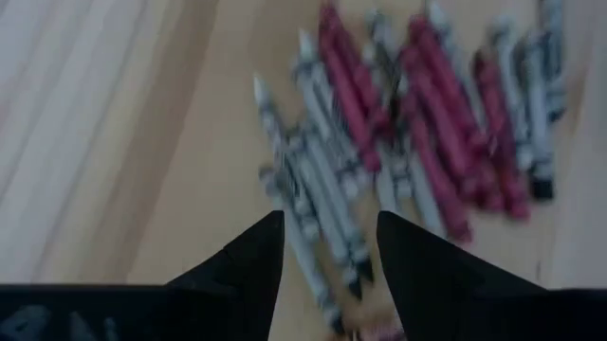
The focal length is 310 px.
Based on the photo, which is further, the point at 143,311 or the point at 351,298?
the point at 351,298

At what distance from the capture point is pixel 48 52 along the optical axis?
188 millimetres

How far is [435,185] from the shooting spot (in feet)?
0.49

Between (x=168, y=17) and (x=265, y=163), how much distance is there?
111 millimetres

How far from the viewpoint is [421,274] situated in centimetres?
7.5

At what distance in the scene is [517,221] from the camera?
0.15 meters

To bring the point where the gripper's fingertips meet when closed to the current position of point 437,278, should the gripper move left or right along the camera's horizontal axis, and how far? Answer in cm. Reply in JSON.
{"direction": "right", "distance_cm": 1.9}

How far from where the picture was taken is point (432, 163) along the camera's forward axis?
0.492 ft

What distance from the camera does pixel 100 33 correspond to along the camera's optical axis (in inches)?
7.37

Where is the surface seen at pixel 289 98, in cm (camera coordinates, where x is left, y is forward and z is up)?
(0.9, 17.1, 4.2)

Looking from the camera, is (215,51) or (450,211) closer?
(450,211)

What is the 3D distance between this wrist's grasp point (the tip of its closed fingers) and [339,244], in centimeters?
4.5

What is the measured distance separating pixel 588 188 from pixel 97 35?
0.29m

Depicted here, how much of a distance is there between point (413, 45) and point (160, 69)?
0.476 ft

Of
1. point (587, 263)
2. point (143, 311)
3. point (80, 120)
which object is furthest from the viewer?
point (80, 120)

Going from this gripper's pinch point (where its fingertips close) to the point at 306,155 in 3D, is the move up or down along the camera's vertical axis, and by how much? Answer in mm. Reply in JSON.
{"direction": "up", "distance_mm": 28}

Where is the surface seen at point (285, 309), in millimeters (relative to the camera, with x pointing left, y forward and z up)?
(10, 153, -68)

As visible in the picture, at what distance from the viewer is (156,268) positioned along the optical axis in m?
0.16

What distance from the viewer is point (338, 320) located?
0.15 m

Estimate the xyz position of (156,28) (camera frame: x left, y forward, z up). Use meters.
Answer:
(0.090, 0.185, 0.088)

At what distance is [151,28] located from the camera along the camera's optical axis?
0.607 ft

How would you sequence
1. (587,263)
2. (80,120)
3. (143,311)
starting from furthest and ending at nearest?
(80,120) → (587,263) → (143,311)

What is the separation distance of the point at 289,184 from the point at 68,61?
6.22 inches

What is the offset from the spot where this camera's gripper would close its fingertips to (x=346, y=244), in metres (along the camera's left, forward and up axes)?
(-0.010, 0.042, -0.016)

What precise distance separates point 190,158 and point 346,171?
0.09 m

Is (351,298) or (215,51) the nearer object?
(351,298)

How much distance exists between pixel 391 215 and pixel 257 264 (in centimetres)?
5.2
